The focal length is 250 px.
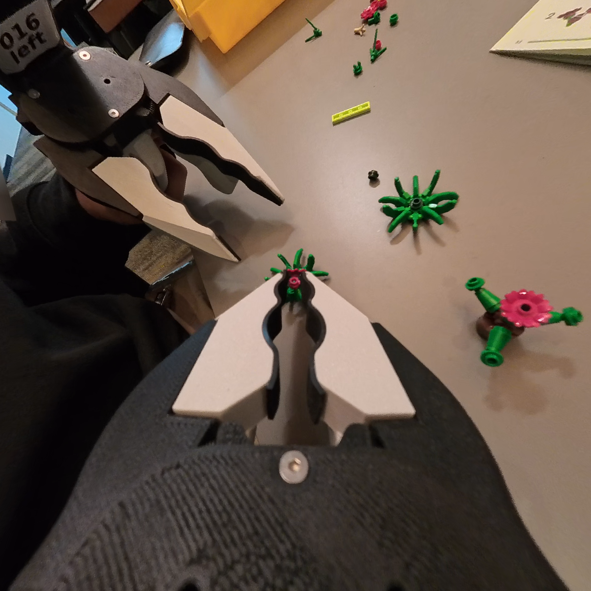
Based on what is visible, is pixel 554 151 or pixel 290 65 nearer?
pixel 554 151

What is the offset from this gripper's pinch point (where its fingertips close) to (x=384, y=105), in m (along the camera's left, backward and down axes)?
(-0.073, -0.050, -0.141)

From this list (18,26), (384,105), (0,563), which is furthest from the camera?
(384,105)

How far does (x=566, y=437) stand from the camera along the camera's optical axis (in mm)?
105

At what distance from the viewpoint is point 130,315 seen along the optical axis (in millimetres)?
210

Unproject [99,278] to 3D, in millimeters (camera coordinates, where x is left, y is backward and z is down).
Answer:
(225, -285, -19)

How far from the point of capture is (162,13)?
1.616ft

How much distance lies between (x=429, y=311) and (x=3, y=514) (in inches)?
8.73

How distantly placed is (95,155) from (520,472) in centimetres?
27.8

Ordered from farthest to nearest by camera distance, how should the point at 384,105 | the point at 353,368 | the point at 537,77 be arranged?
1. the point at 384,105
2. the point at 537,77
3. the point at 353,368

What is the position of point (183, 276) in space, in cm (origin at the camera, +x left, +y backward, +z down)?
(12.7, -28.2, -2.1)

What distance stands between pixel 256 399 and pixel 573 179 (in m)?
0.197

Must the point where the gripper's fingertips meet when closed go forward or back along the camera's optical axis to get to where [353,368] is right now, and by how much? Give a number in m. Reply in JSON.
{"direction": "back", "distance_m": 0.077}

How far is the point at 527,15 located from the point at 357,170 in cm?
15.6

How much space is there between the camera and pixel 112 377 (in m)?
0.163

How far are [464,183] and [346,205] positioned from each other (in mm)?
75

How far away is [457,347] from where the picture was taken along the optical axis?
0.427ft

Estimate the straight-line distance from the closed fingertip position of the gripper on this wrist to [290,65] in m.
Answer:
0.266

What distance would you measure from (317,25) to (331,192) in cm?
23.4

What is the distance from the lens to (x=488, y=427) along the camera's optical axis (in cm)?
11.5

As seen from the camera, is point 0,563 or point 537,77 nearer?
point 0,563

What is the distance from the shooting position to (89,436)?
139 millimetres

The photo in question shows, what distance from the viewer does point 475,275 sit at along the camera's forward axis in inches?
5.42

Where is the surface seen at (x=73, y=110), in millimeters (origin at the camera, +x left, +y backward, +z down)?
(134, -150, -112)

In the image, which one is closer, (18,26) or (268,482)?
(268,482)

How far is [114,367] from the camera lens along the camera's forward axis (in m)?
0.168

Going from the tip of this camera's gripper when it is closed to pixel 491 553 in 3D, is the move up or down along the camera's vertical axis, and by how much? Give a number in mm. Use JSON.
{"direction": "down", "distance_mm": 56}
